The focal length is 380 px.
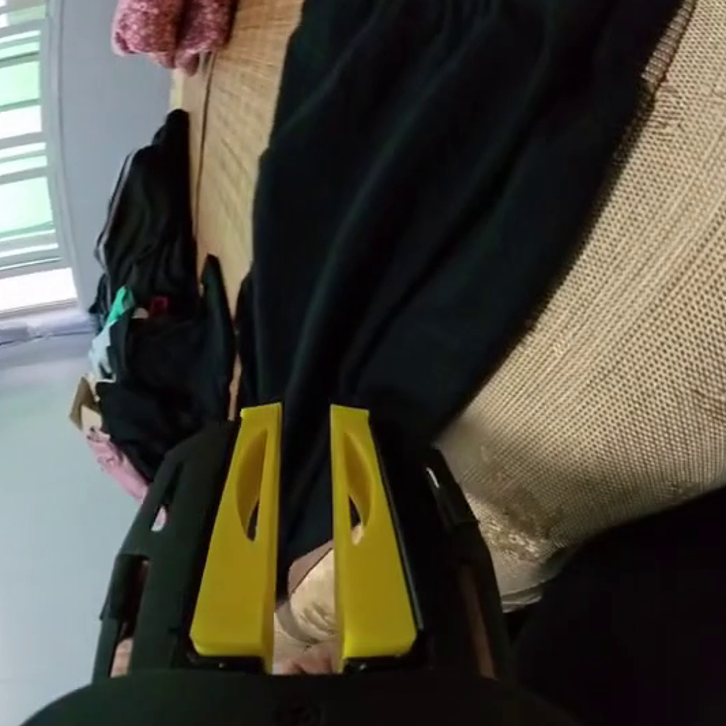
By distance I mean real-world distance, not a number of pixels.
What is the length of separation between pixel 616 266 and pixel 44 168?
10.559 feet

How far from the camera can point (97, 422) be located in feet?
3.389

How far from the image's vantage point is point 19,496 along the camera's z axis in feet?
5.875

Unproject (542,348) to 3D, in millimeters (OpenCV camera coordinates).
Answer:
(68, -7, 138)

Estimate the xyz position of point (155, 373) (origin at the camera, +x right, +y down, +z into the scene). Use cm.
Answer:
(-50.6, 1.4, 84.7)

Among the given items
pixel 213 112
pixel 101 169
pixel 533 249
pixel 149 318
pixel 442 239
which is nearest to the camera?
pixel 533 249

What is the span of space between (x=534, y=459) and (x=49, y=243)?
136.57 inches

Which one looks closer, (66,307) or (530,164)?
(530,164)

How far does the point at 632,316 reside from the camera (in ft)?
0.353

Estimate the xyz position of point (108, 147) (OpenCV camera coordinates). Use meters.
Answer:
(-1.538, -1.460, 1.901)

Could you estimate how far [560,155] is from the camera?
109 millimetres

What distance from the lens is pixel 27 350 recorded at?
2603 mm

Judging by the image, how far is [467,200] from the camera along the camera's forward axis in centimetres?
14.4

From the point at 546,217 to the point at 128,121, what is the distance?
8.822ft

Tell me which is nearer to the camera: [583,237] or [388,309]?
[583,237]

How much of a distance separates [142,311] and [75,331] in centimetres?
259.0

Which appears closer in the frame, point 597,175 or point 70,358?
point 597,175

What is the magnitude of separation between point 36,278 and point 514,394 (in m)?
3.662

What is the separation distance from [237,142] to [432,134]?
0.507 metres

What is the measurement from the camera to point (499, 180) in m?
0.133

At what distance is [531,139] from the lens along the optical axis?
0.378 ft

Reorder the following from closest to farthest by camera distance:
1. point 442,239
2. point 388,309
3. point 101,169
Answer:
1. point 442,239
2. point 388,309
3. point 101,169

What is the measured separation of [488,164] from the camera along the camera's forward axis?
0.432 feet
